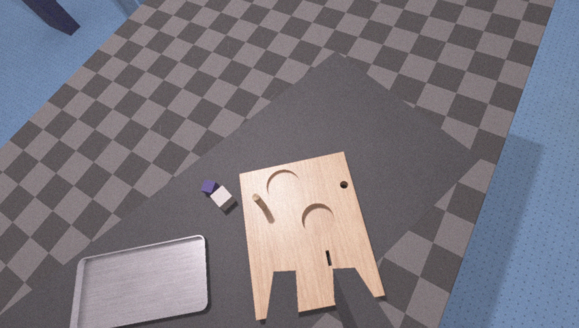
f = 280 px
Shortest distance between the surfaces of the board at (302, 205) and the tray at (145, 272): 58 mm
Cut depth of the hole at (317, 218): 12 mm
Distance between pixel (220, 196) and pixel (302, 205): 113 mm
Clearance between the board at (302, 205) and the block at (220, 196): 12 mm
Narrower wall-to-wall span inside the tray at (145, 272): 89 mm
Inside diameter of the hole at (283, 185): 47 mm
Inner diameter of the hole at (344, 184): 11 mm
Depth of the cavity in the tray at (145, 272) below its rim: 9 mm
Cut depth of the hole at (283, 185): 7 mm
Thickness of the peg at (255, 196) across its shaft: 9 mm
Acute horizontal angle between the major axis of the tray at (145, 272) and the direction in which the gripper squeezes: 7°
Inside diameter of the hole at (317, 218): 42 mm
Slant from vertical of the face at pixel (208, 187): 89°
